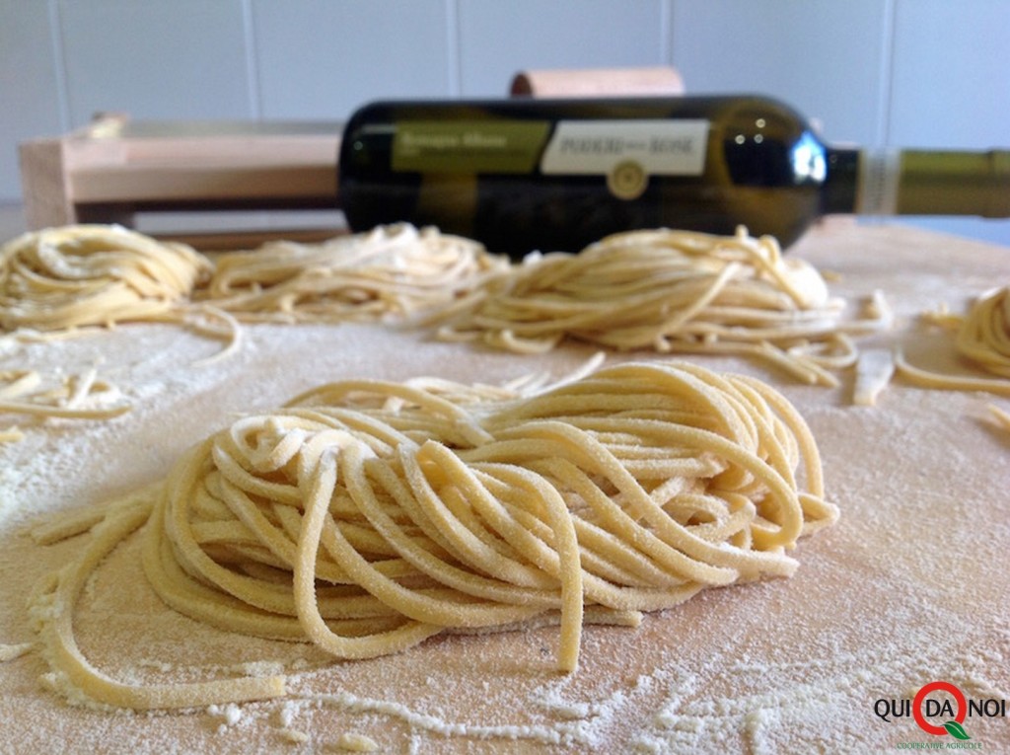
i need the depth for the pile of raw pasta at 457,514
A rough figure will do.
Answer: 424mm
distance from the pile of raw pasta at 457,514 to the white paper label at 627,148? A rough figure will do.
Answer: 304mm
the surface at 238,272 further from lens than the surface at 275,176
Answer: no
